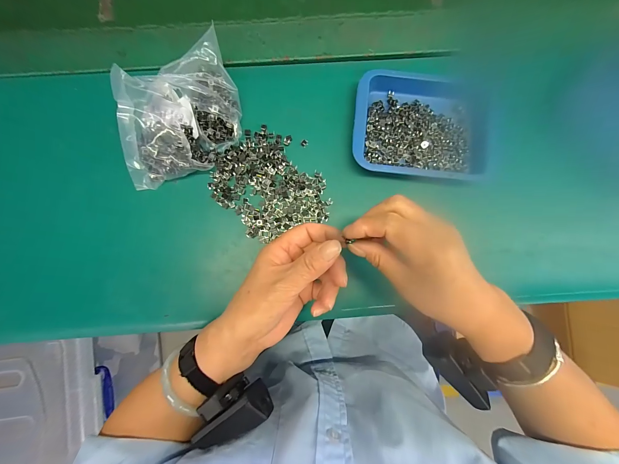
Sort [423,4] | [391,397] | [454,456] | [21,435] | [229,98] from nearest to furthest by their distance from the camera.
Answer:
[454,456] → [391,397] → [229,98] → [423,4] → [21,435]

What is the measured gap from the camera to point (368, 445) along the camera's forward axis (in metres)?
0.217

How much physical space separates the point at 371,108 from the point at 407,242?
0.638 ft

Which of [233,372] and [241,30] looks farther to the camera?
[241,30]

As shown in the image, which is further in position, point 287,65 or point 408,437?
point 287,65

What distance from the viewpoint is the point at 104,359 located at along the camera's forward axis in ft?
2.641

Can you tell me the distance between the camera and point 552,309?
865 millimetres

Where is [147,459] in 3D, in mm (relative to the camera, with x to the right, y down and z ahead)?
(-138, 193, 225)

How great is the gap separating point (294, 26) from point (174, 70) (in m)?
0.156

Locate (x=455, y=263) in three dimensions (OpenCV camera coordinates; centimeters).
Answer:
(10.0, 2.2, 18.2)

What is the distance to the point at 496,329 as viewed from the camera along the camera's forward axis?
206mm

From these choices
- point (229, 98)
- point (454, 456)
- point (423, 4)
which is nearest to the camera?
point (454, 456)

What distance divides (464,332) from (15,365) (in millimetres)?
943

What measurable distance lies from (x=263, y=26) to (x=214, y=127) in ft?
0.488

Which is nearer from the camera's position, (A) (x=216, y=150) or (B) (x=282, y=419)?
(B) (x=282, y=419)

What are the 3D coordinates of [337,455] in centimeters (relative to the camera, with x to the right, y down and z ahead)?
(2.1, 16.9, 20.0)

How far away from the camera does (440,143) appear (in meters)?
0.307

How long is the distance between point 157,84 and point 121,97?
0.035 meters

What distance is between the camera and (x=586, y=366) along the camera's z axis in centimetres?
80.3

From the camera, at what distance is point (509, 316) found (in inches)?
8.23

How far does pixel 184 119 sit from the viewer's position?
0.290 meters

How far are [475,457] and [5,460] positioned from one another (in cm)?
101.5

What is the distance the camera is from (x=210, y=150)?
0.299 metres
